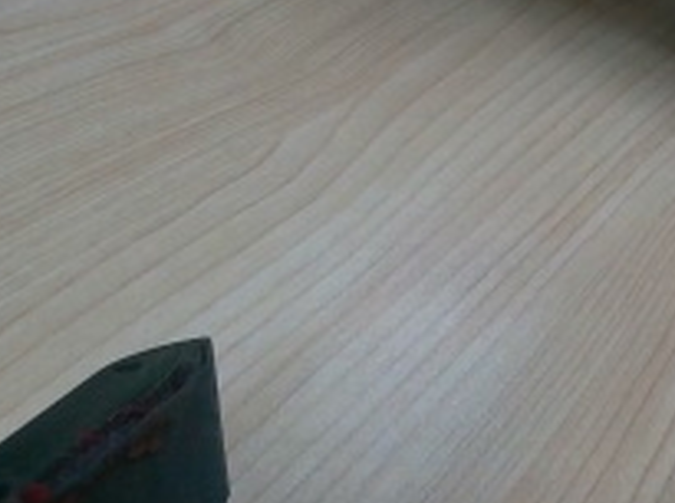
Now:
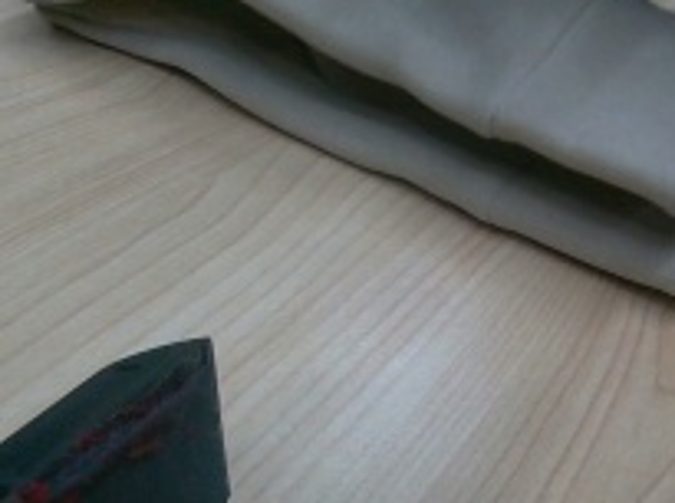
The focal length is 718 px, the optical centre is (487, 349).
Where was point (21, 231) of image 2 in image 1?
[82, 183]
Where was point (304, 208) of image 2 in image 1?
[377, 173]
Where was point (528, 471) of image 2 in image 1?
[620, 468]
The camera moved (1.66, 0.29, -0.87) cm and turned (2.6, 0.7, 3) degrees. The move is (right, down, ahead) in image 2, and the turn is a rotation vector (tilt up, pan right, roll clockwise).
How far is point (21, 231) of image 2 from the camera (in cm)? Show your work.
Same point in image 1: (82, 183)
Lens distortion: small
Without the rotation = (82, 183) rotated by (-2.6, -0.7, -3) degrees = (67, 237)
Disparity in x = 67 - 21 = 46 px
Pixels from centre = 67 - 487 = -420 px
Depth = (focal length * move right - pixels from centre * move ahead) / disparity = (718 * 1.66 - (-420) * (-0.87)) / 46 = (1191.88 - 365.4) / 46 = 826.48 / 46 = 18.0 cm
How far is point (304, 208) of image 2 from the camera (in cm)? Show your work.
Same point in image 1: (377, 173)
Lens distortion: small
Without the rotation = (377, 173) rotated by (-2.6, -0.7, -3) degrees = (361, 213)
Disparity in x = 361 - 304 = 57 px
Pixels from centre = 361 - 487 = -126 px
Depth = (focal length * move right - pixels from centre * move ahead) / disparity = (718 * 1.66 - (-126) * (-0.87)) / 57 = (1191.88 - 109.62) / 57 = 1082.26 / 57 = 19.0 cm
